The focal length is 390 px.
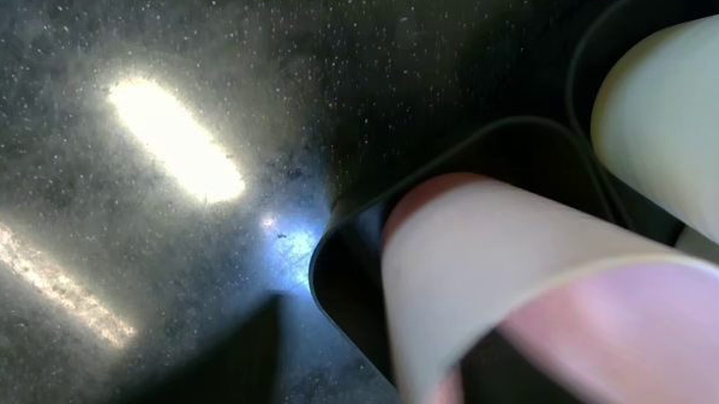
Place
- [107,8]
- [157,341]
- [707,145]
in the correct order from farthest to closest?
[157,341], [107,8], [707,145]

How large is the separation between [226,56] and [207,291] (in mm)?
93

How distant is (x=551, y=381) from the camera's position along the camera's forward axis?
63 millimetres

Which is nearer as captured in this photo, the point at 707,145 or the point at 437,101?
the point at 707,145

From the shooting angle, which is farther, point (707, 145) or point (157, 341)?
point (157, 341)

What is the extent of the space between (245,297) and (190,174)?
56 mm

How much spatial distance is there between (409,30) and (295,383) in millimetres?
157

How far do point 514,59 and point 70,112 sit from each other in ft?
0.522

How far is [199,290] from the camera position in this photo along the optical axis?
15.8 cm

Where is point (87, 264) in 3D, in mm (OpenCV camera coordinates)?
(-107, 25, 149)

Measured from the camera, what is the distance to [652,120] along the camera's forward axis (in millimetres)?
109

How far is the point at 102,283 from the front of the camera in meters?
0.152

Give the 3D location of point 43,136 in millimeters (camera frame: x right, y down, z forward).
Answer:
(-111, -23, 132)

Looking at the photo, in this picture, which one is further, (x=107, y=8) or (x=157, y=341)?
(x=157, y=341)

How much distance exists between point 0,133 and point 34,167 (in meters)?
0.014

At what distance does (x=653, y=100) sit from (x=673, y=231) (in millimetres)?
83

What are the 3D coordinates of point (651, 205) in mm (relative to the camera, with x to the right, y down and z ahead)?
(117, 1, 158)

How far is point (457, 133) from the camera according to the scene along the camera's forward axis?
0.150 meters

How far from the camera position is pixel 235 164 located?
0.471ft

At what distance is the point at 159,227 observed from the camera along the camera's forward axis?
0.148 metres

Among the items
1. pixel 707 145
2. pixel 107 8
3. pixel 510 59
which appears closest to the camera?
pixel 707 145

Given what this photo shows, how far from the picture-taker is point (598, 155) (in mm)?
143

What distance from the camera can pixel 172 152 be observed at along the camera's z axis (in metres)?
0.140
